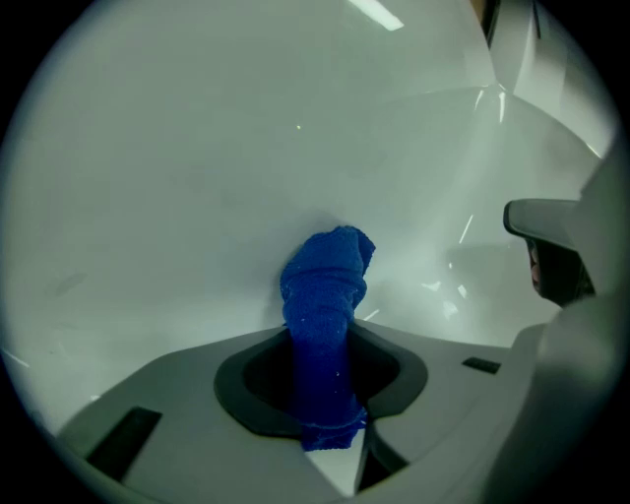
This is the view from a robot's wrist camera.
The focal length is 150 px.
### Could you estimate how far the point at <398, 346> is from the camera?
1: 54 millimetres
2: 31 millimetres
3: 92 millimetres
1

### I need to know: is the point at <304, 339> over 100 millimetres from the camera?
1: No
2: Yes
1

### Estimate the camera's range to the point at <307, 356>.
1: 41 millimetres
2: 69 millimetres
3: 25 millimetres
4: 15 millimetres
2

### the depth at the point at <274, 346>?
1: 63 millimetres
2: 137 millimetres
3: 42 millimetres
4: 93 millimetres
1

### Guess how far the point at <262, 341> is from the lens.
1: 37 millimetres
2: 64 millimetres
2

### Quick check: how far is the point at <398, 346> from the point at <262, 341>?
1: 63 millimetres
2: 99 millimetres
1

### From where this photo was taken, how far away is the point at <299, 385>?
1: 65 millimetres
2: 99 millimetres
1

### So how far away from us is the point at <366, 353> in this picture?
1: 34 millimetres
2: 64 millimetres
2

